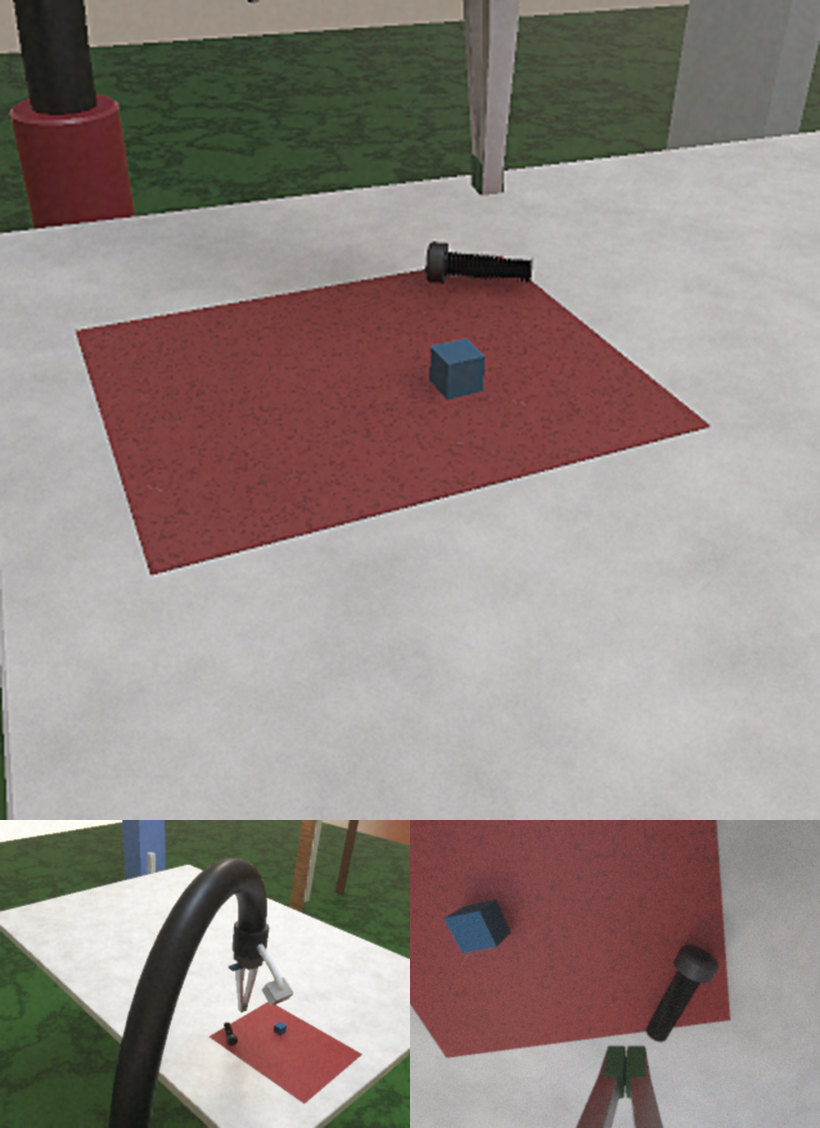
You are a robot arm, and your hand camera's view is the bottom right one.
Query: Shift needed to aim at the block at (x=478, y=926), excluding any forward motion?
1. 8cm left, 4cm down
2. 8cm right, 4cm down
3. 8cm right, 4cm up
4. 8cm left, 4cm up
Result: 4. 8cm left, 4cm up
Query: Is the pointing axis of your fingers within 5cm of the bolt at (x=682, y=989)?
1. No
2. Yes
Result: 2. Yes
